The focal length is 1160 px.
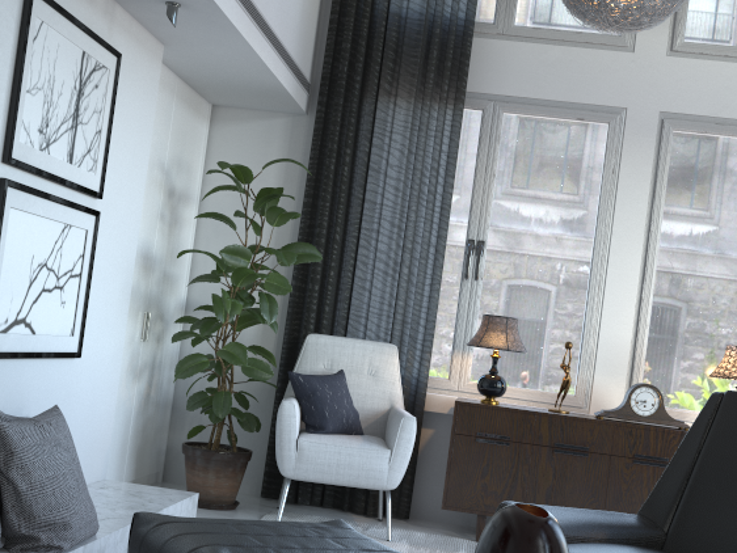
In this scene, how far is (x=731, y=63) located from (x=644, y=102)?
443 millimetres

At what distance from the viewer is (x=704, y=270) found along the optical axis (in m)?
5.52

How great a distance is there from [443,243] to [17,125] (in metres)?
2.55

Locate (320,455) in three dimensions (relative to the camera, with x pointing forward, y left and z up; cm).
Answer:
(482, 20, -75)

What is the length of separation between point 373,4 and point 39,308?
266 cm

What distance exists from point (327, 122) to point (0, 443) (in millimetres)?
2959

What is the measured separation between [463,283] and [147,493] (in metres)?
1.98

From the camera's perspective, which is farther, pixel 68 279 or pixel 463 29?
pixel 463 29

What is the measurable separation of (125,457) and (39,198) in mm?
1851

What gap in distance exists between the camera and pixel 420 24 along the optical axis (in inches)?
220

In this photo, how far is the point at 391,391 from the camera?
5.37m

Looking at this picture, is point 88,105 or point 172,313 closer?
point 88,105

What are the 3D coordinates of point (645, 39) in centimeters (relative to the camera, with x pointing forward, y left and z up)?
(560, -133, 113)

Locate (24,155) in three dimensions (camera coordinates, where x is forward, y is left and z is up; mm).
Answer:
(3444, 1016, 358)

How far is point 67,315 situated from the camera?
12.9 feet

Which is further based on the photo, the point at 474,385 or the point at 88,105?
the point at 474,385

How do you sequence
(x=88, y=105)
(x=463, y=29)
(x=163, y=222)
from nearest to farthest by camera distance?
(x=88, y=105) → (x=163, y=222) → (x=463, y=29)

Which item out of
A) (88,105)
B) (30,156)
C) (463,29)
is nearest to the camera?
(30,156)

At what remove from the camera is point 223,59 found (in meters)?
4.77

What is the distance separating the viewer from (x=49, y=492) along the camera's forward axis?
313cm

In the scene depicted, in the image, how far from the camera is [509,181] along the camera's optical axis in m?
5.66

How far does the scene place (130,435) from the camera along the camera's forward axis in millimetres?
5157

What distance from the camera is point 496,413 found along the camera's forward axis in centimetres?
508
